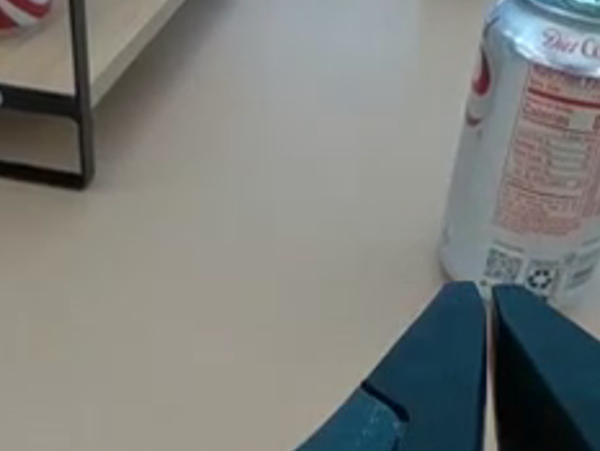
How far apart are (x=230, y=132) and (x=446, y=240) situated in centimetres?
14.5

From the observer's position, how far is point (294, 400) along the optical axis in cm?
28.7

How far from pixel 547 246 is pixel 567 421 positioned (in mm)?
244

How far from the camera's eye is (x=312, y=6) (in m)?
0.59

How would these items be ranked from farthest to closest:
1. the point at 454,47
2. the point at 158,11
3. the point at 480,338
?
the point at 454,47
the point at 158,11
the point at 480,338

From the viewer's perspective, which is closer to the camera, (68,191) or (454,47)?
(68,191)

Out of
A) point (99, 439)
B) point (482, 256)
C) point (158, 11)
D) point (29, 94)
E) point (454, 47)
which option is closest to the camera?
point (99, 439)

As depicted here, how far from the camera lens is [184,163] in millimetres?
404

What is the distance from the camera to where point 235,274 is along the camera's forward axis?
0.34m

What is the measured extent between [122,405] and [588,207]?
0.570ft

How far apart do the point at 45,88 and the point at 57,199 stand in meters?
0.05

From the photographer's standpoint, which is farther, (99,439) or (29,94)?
(29,94)

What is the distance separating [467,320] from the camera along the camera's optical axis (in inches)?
3.59

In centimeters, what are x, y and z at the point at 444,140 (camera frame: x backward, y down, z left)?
(-44.5, -4.6, -7.9)

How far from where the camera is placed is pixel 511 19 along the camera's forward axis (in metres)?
0.28

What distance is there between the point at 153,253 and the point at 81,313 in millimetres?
41

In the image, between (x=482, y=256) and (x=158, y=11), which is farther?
(x=158, y=11)

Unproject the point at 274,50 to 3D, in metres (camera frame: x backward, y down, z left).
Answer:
(-0.517, -0.109, 0.015)

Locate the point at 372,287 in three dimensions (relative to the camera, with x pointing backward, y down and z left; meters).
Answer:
(-0.339, 0.025, -0.030)

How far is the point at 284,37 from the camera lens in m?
0.54

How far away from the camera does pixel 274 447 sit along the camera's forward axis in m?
0.27

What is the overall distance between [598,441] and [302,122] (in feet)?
1.28

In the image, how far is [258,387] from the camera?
0.956 ft
